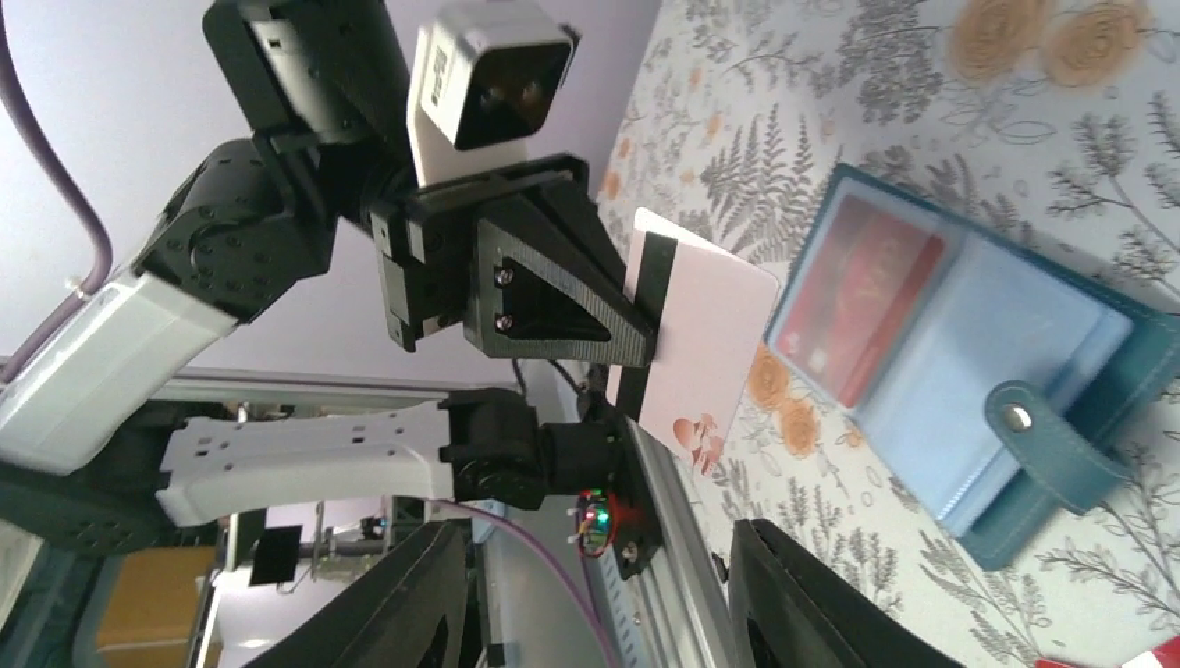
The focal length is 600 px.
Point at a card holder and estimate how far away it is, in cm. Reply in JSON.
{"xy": [1009, 358], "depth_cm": 20.6}
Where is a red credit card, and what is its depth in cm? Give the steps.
Location: (874, 265)
Opposite edges: (812, 379), (897, 218)
Size in the image = √((897 − 812)² + (379 − 218)²) = 182 px
Actual size ≈ 8.4 cm
Depth = focal length × actual size ÷ size in the image = 600 × 8.4 ÷ 182 = 27.7 cm
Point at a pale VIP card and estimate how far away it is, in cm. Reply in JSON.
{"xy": [706, 295], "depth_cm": 18.6}
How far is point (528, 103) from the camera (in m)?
0.217
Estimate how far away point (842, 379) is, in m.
0.277
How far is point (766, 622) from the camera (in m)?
0.080
